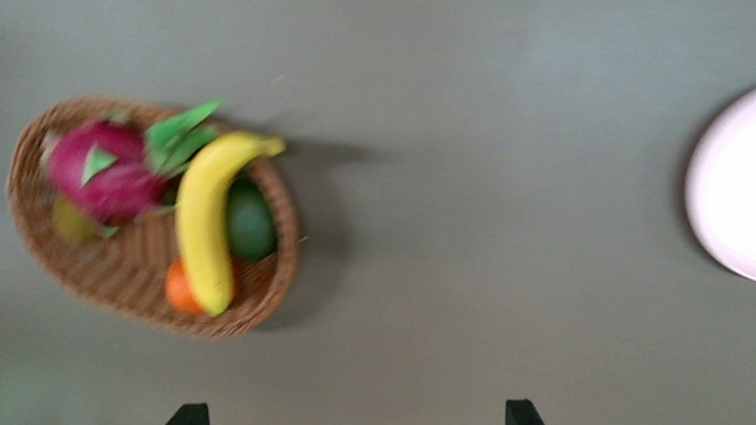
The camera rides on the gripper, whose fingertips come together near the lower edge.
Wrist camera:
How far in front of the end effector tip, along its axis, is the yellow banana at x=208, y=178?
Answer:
About 31.6 cm along the axis.
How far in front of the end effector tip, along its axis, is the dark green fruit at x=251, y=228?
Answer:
About 35.0 cm along the axis.
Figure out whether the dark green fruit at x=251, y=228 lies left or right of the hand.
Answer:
Left!
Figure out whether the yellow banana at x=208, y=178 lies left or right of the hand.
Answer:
Hmm, left.
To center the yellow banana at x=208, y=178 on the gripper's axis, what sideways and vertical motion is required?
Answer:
Move 15.7 cm to the left and 6.9 cm up.
